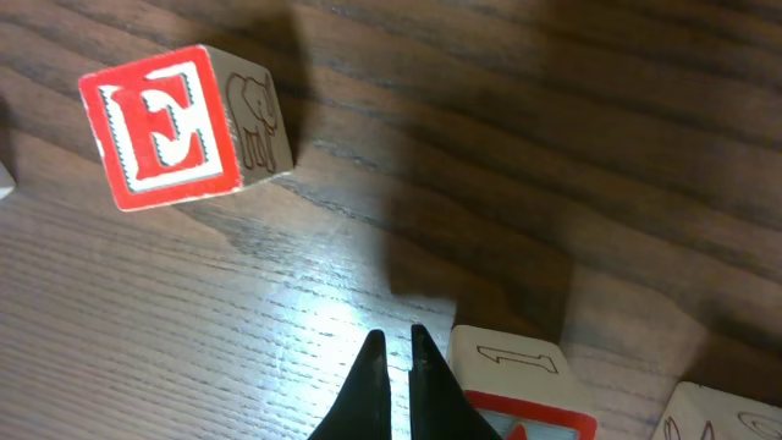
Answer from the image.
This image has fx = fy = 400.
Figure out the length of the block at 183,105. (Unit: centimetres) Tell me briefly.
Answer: close to 4.1 centimeters
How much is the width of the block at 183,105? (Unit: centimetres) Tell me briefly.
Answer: Roughly 2.9 centimeters.
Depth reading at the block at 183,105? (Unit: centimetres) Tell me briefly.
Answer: Depth: 7.8 centimeters.
